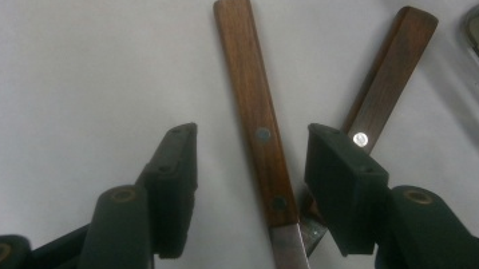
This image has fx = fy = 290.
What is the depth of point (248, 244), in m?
0.127
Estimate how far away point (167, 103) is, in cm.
13.2
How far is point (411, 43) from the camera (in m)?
0.119
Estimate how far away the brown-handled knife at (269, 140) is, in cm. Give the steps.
True span ≈ 1.3 cm
Edge pixels: (249, 146), (280, 138)
Span in the image = √((280 - 249)² + (146 - 138)²) = 32 px
Depth = focal length × true span / span in the image = 290 × 1.3 / 32 = 11.8 cm
